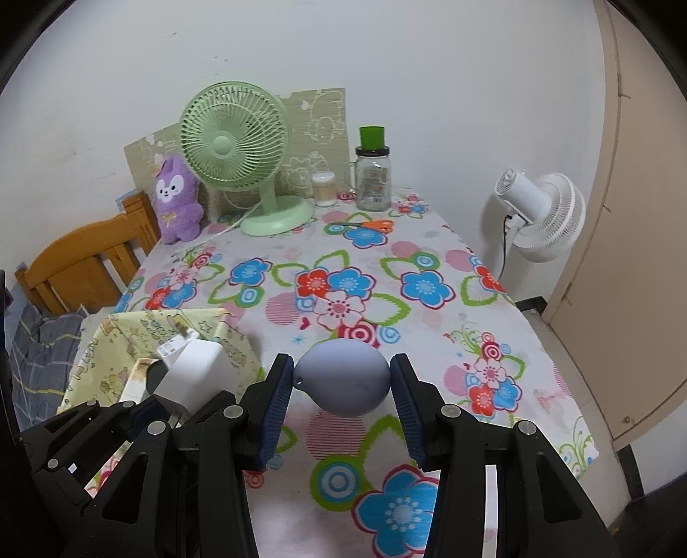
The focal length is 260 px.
Operator: I'd like to know the width of the grey-lilac bulb. [inches] Answer in JSON.
Robot: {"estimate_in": 1.6}
Operator: I'm wondering how far the grey-lilac bulb near column 344, row 374 is from the white floor fan near column 545, row 223. [inches] Answer in JSON.
Robot: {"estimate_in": 29.1}
Operator: Work out whether the white floor fan or the grey-lilac bulb is the more distant one. Answer in JSON.
Robot: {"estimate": "white floor fan"}
